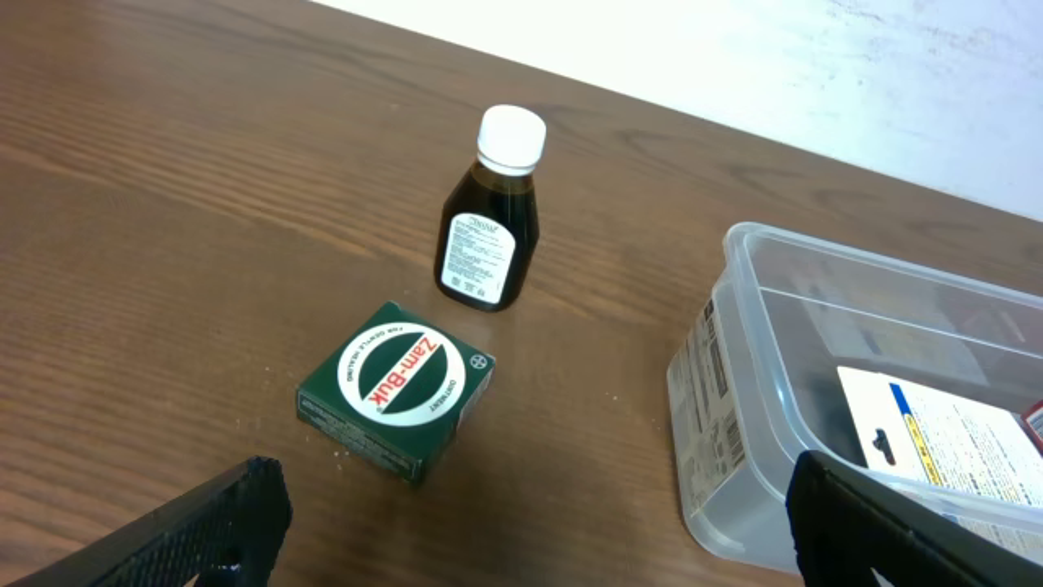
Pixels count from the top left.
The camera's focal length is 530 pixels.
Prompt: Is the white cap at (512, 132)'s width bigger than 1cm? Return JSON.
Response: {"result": true}

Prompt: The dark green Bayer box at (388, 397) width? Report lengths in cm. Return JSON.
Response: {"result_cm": 6.2}

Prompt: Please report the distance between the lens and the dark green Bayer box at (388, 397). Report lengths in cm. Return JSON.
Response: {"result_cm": 22.9}

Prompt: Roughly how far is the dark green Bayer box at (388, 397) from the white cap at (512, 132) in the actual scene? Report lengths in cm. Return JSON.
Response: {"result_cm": 13.0}

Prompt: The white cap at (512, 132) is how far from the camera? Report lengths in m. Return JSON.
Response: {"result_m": 0.242}

